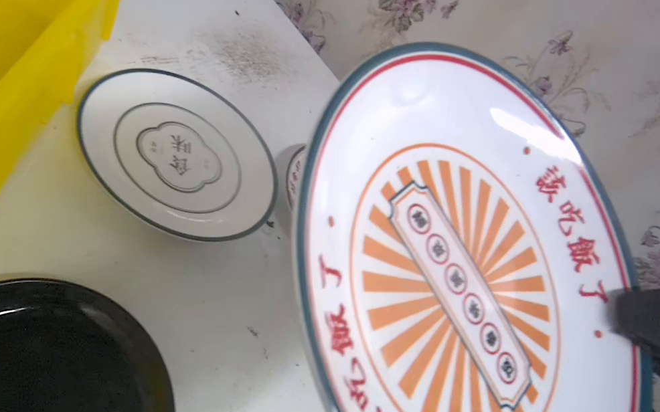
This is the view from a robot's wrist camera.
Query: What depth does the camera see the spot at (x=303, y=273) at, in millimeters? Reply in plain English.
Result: Relative to the camera, the spot at (x=303, y=273) sits at a depth of 128 millimeters.
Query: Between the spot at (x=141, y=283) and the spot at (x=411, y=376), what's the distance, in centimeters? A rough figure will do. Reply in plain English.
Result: From the spot at (x=141, y=283) to the spot at (x=411, y=376) it is 22 centimeters.
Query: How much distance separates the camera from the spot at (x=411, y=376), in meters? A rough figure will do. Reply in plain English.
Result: Looking through the camera, the spot at (x=411, y=376) is about 0.15 meters away.
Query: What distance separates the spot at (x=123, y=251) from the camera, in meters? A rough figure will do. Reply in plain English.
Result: Looking through the camera, the spot at (x=123, y=251) is about 0.31 meters away.
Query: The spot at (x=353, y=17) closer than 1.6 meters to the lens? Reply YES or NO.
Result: YES
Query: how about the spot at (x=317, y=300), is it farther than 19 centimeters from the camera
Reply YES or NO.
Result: NO
